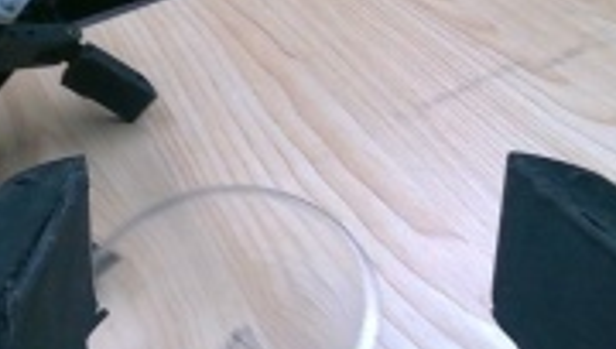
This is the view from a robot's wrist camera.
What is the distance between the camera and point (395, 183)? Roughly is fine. 0.31 metres
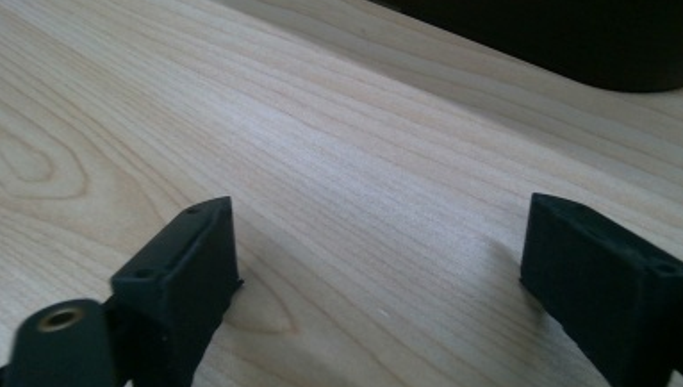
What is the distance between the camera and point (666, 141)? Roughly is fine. 0.12 metres
